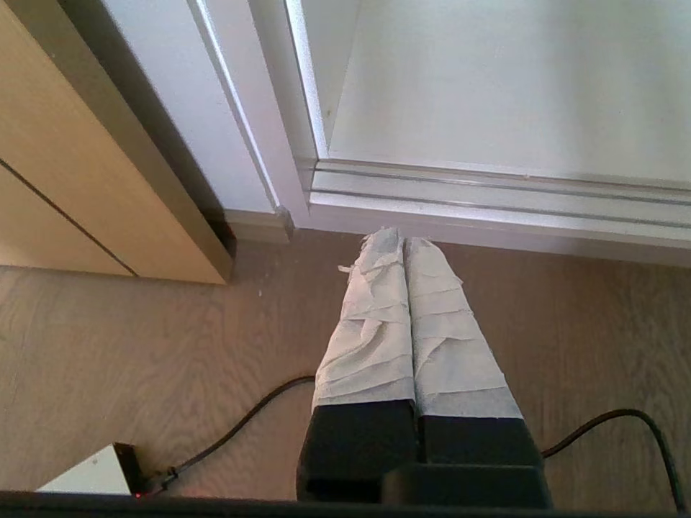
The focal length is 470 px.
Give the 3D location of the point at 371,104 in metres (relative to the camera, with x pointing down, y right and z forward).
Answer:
(-0.284, 0.047, 0.864)

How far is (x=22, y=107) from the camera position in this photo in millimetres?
422

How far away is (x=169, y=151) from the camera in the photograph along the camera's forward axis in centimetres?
64.2

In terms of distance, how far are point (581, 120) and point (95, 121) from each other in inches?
30.00

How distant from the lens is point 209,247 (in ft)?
2.270

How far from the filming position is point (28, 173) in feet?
1.722

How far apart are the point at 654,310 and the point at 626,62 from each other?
46.9 centimetres

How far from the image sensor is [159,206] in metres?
0.558

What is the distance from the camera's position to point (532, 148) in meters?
0.802

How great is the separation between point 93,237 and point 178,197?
17.5cm

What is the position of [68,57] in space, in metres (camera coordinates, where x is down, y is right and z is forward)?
(-0.163, -0.225, 0.384)

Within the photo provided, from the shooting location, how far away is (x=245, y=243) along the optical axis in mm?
837

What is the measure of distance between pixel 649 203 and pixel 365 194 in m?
0.463

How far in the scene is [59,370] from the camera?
0.752m

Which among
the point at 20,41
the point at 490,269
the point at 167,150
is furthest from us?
the point at 490,269

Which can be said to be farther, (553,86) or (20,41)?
(553,86)

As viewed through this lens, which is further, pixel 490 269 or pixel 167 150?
pixel 490 269
